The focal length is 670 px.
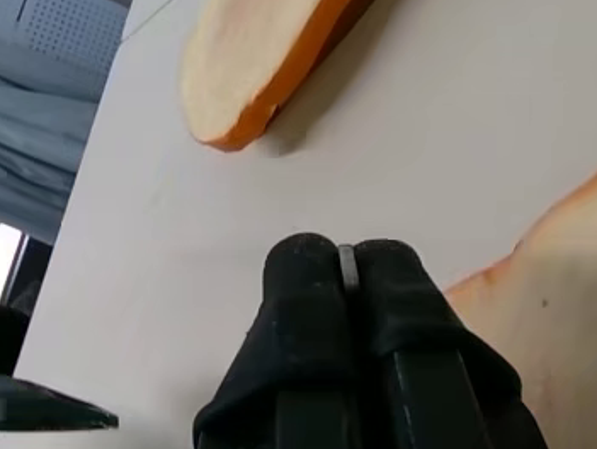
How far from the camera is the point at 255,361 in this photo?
0.068m

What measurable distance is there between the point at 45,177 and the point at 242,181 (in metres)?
1.143

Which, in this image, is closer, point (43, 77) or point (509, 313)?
point (509, 313)

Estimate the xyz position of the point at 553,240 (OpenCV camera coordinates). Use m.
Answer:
(0.046, 0.003, 0.124)

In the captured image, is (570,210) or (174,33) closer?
(570,210)

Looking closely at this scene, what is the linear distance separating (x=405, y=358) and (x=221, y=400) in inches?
0.73

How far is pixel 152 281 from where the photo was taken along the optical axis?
33.1 centimetres

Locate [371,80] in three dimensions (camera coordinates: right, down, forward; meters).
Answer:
(0.023, -0.045, 0.213)

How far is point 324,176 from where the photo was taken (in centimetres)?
22.1

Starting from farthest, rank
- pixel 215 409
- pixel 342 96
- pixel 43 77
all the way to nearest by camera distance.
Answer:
1. pixel 43 77
2. pixel 342 96
3. pixel 215 409

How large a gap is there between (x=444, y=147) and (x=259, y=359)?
4.65 inches

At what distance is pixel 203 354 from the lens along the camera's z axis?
257 millimetres

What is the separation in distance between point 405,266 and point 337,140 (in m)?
0.133

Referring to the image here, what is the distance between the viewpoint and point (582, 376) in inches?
4.40

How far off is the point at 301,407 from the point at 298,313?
13 mm

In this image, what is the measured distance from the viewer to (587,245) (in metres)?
0.118

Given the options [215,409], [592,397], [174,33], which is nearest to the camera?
[215,409]

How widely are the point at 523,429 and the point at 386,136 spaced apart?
136 millimetres

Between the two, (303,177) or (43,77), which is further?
(43,77)

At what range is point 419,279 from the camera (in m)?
0.087

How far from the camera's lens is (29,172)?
1296mm

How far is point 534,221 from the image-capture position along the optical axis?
142mm

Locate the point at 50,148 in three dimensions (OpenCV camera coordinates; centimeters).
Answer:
(-48.5, -14.7, 128.7)
